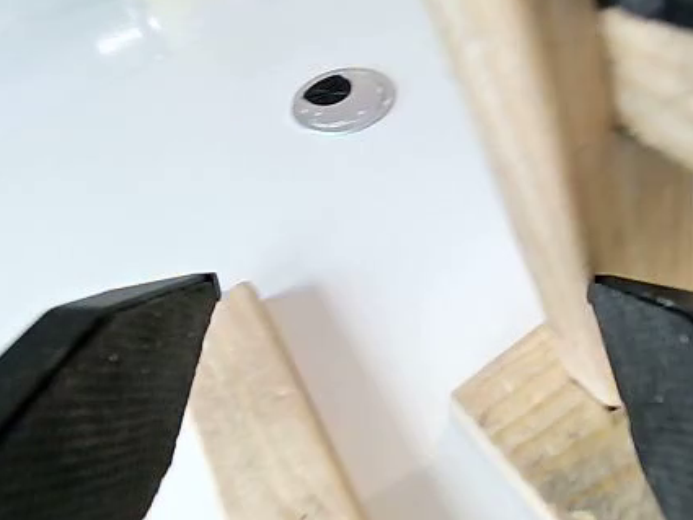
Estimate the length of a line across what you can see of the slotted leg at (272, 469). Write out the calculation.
Real span ≈ 3.4 cm
Edge pixels: (219, 494), (330, 443)
Apparent span = √((330 - 219)² + (494 - 443)²) = 122 px
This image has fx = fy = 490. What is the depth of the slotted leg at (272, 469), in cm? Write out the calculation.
Distance = focal length · real span / apparent span = 490 · 3.4 / 122 = 13.7 cm
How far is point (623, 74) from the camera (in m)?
0.073
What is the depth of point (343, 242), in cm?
21.5
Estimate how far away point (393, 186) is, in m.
0.231
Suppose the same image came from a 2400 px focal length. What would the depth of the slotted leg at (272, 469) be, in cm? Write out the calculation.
Distance = focal length · real span / apparent span = 2400 · 3.4 / 122 = 66.9 cm
